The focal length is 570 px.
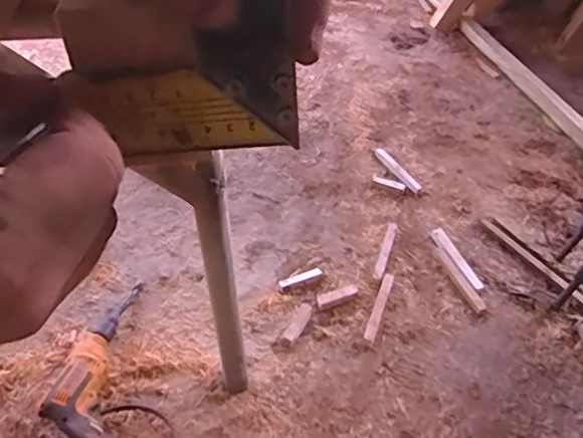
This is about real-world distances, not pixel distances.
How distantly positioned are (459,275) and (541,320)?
19.2 cm

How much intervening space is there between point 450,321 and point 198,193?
2.313 ft

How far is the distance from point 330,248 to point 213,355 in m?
0.388

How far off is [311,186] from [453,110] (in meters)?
0.576

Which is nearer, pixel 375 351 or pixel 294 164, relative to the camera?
pixel 375 351

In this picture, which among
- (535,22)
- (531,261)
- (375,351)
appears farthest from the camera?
(535,22)

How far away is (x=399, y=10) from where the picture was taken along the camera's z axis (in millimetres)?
2227

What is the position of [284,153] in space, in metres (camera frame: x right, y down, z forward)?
(-0.018, -0.184, 1.603)

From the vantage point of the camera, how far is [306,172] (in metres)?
1.559

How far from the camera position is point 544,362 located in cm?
116.1

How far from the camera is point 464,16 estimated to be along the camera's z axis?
2114 millimetres

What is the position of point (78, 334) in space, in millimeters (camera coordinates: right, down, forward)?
(-439, 238, 1187)

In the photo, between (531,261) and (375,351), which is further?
(531,261)

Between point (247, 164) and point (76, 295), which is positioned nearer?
point (76, 295)

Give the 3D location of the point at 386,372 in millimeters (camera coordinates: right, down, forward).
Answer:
(189, 305, 1145)

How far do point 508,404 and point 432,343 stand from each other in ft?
0.591

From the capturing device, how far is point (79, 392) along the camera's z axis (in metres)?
1.038

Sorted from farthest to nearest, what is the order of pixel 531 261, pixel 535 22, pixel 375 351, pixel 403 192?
pixel 535 22 → pixel 403 192 → pixel 531 261 → pixel 375 351

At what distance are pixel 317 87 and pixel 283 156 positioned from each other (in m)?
0.363

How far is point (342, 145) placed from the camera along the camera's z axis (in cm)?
164.6

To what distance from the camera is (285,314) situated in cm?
123.4

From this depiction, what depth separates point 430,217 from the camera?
144.7 centimetres

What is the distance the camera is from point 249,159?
159.4cm
